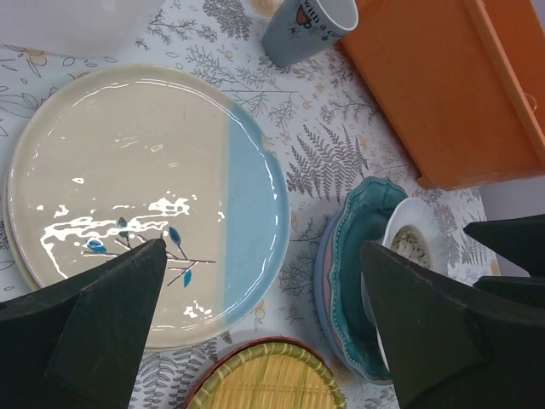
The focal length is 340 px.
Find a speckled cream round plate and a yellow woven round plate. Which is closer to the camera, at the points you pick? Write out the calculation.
Speckled cream round plate: at (139, 153), depth: about 24.0 cm
Yellow woven round plate: at (269, 375), depth: about 27.1 cm
Compare the depths: 24.0 < 27.1
Closer: speckled cream round plate
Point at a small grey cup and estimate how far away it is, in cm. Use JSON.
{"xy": [305, 27], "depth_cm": 31.4}
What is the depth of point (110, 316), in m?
0.098
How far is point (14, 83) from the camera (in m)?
0.214
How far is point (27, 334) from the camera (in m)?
0.065
